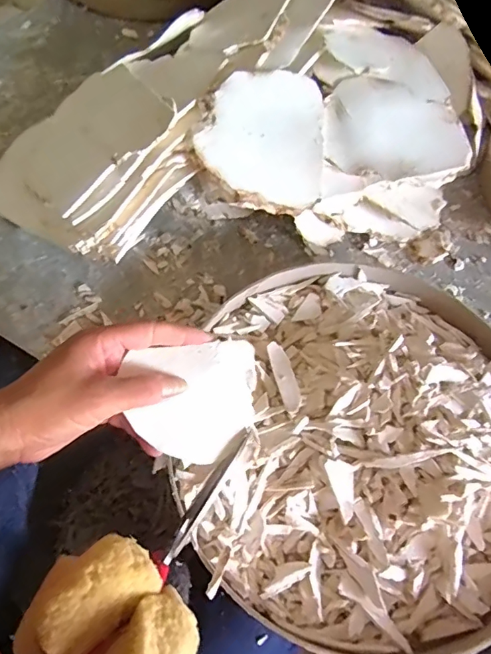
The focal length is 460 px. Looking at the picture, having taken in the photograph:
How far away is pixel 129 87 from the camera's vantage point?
43.0 centimetres

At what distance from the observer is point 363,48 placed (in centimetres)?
48.7

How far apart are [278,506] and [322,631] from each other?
0.083m

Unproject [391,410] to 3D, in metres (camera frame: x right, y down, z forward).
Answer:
(0.114, 0.065, 0.355)

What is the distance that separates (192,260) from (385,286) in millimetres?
193

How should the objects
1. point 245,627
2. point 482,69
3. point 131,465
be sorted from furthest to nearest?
point 131,465
point 482,69
point 245,627

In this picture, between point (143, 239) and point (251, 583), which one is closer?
point (251, 583)

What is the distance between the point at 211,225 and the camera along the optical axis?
0.485 m

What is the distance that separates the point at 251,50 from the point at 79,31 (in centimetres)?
25.4

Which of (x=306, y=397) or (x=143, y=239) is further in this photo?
(x=143, y=239)

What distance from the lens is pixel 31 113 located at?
0.546 metres

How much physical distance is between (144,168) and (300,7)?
0.813 feet

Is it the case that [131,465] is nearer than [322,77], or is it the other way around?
[322,77]

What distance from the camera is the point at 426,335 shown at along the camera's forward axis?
15.72 inches

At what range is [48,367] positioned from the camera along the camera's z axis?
0.275 meters

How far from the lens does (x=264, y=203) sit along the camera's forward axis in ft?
1.357

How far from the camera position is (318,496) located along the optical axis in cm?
34.3

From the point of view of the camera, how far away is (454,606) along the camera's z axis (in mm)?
316

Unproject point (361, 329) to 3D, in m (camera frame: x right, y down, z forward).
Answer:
(0.103, 0.003, 0.402)

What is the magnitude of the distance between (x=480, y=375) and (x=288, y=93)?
309mm

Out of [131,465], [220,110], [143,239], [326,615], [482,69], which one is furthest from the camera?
[131,465]

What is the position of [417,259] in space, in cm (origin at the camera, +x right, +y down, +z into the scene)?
(18.2, -7.1, 48.2)

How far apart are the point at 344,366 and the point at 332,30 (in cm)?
35.9
